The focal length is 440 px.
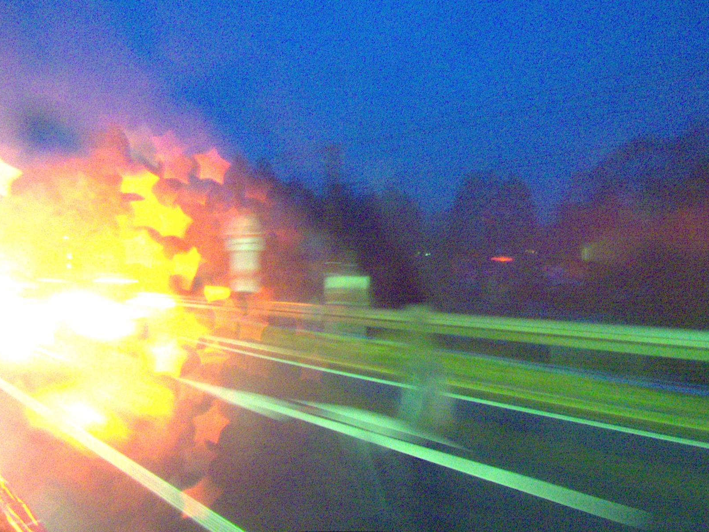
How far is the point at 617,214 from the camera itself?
3988 cm

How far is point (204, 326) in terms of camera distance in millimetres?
10621

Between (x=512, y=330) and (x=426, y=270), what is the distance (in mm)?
17469

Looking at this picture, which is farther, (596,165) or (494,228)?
(596,165)

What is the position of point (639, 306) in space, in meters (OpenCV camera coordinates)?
(26.06, 3.56, 40.94)

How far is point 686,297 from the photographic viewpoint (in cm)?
3549

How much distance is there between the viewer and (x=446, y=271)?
2345 centimetres

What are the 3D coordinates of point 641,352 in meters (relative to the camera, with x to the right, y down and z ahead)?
(3.09, 0.91, 4.82)

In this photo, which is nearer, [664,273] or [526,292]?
[526,292]

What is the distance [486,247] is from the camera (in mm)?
20315

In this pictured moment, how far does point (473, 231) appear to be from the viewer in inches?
837

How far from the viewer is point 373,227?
25821 mm

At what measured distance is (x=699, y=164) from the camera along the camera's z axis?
36415 mm

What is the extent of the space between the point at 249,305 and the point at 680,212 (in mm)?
44370

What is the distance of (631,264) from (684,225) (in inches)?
303

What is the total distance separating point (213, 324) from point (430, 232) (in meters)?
15.1

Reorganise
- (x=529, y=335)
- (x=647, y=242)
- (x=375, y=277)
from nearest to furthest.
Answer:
(x=529, y=335)
(x=375, y=277)
(x=647, y=242)

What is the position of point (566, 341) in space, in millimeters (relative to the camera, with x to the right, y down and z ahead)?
(2511, 864, 5299)

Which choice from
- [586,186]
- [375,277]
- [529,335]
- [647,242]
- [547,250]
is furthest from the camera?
[586,186]

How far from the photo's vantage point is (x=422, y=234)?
25587 mm

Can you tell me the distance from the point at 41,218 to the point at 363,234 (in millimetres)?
77446

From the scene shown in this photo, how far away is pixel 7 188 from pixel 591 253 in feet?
290
